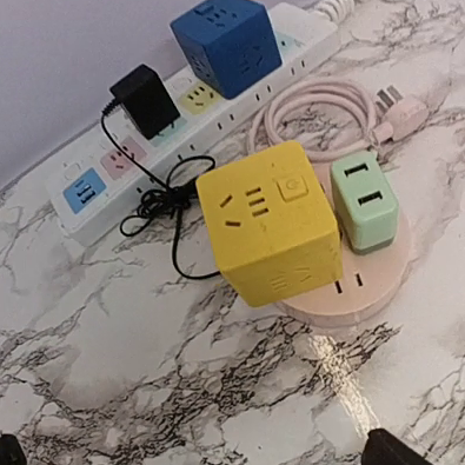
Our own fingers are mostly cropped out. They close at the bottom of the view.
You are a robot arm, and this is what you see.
The black adapter, relative to the gripper: left side or right side? Answer: Left
Looking at the wrist camera feed, what's the up/down separation between the blue cube @ x=225, y=34 and the gripper's pointing line? I need it in centimeters. Answer: 12.4 centimeters up
To center the white power strip on the gripper's axis, what sideways and vertical motion is required? I need it in centimeters. Answer: 7.7 centimeters left, 0.5 centimeters up
Distance from the jaw tips to the white power strip along the approach axis? I need it in centimeters. Answer: ~24.7 centimeters
